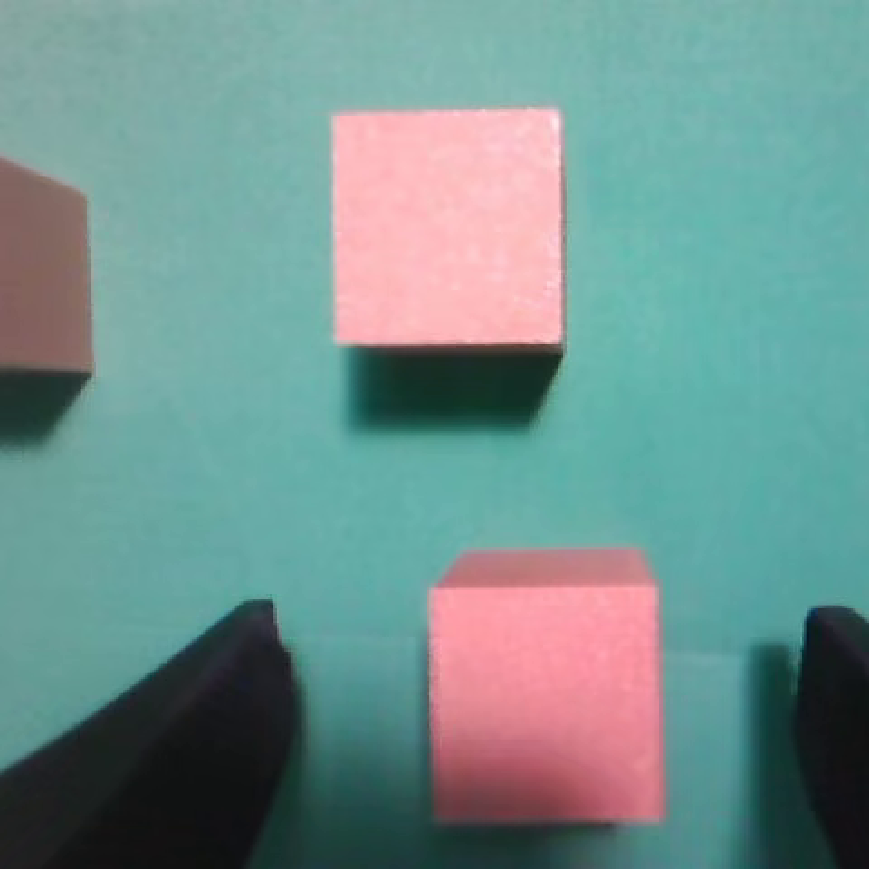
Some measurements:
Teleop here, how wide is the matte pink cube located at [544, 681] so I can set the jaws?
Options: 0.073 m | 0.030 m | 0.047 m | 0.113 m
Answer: 0.030 m
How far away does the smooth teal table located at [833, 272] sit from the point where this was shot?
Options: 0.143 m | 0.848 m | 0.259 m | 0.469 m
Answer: 0.143 m
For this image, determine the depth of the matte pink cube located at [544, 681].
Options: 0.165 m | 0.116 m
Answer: 0.116 m
